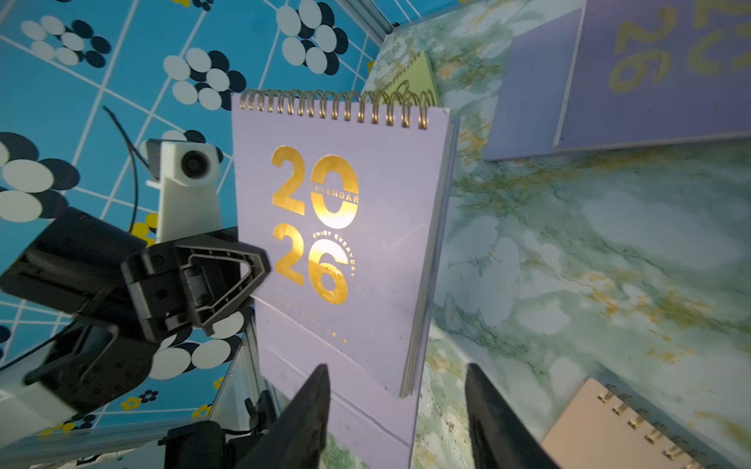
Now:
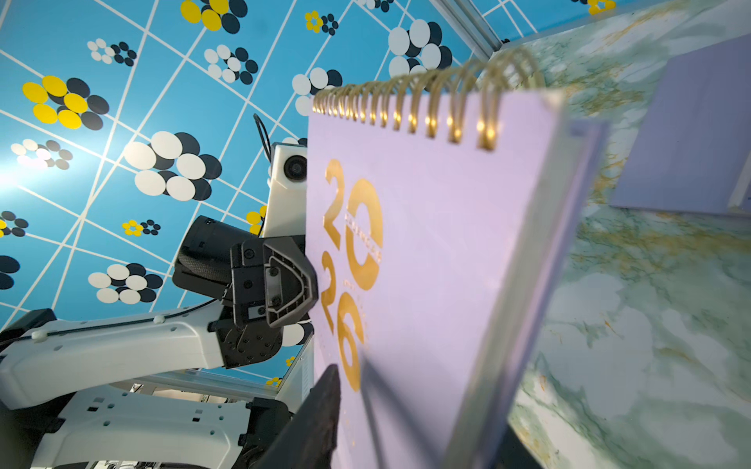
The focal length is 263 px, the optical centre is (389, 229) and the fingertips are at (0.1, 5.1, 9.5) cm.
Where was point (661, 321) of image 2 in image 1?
[523, 242]
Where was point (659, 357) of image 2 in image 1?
[524, 268]
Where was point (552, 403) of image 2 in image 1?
[459, 328]
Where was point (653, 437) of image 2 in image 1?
[524, 327]
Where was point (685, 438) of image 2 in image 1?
[542, 320]
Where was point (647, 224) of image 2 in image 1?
[509, 171]
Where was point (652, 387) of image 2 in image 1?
[521, 292]
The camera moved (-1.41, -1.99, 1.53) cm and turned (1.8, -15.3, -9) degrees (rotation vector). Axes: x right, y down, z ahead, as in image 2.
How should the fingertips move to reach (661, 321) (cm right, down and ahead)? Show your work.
Match in image 1: (523, 242)
Lens distortion: small
Without the rotation = (523, 242) rotated by (-1.8, 15.3, 9) degrees = (623, 285)
Shift in x = 623 - 661 = -38 px
Pixels from centre = 623 - 389 = 234 px
Depth = (focal length · move right - pixels from centre · move ahead) / shift = (263 · (-1.41) - 234 · 1.53) / (-38) = (-370.83 - 358.02) / (-38) = -728.85 / (-38) = 19.2 cm
Right of the camera ≈ 19.9 cm
Down from the camera ≈ 6.3 cm
From the fingertips = (right, down, depth) - fingertips = (19.9, 6.3, 19.2) - (0.1, 5.1, 9.5) = (19.8, 1.2, 9.7) cm
Between the fingers? no
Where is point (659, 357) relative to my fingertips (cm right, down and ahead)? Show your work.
Match in image 1: (524, 268)
Lens distortion: small, but non-square pixels can throw off triangulation
Estimated depth ≈ 18.3 cm
Right of the camera ≈ 18.8 cm
Down from the camera ≈ 8.3 cm
From the fingertips = (right, down, depth) - fingertips = (18.8, 8.3, 18.3) - (0.1, 5.1, 9.5) = (18.7, 3.2, 8.8) cm
Between the fingers? no
